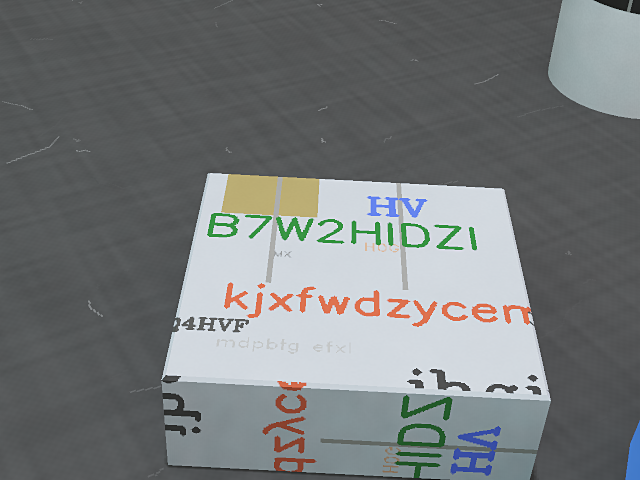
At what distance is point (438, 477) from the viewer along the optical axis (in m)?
0.218

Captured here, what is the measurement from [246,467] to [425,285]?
0.059 metres

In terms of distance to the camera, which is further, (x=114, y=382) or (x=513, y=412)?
(x=114, y=382)

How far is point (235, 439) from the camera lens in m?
0.212

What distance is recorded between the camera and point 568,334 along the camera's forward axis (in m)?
0.261

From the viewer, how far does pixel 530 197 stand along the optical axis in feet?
1.028

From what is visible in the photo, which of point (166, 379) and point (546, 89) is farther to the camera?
point (546, 89)

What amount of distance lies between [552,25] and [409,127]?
11.6 centimetres

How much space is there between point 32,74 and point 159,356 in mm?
165

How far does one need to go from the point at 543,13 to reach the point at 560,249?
0.582 feet

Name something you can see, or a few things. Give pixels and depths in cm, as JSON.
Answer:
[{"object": "box", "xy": [354, 333], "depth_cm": 21.5}]

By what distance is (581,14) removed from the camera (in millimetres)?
351

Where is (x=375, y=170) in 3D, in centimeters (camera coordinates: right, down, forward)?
(1.9, -2.3, 32.2)

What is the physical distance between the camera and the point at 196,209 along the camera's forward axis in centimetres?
30.0

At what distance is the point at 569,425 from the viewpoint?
234mm

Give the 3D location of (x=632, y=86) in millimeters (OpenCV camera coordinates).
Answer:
(114, -56, 351)

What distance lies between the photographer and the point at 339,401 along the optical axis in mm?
204

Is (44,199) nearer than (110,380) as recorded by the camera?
No
